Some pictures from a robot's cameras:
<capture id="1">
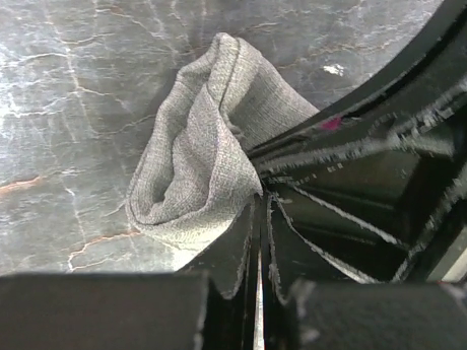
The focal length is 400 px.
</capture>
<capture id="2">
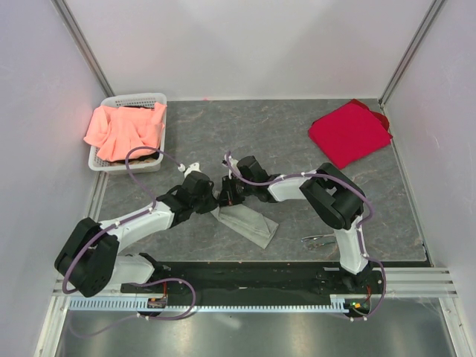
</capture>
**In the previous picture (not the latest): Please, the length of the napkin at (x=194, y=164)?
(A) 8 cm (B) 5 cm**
(A) 8 cm

